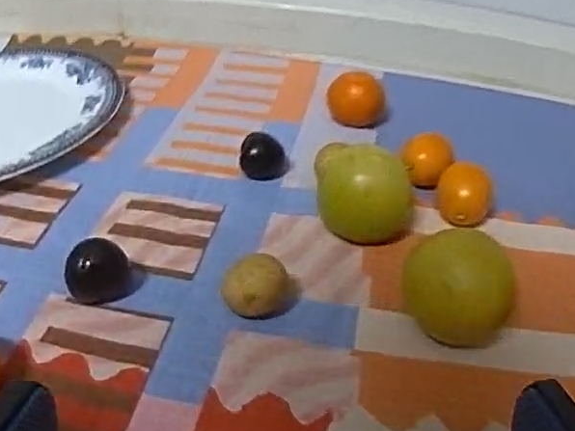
Does the green fruit at pixel [460, 285] have a width larger than 2.1 centimetres? (yes/no)
yes
How far from the camera would you say the green fruit at pixel [460, 285] is? Report lengths in cm. No need to be exact.
around 23 centimetres
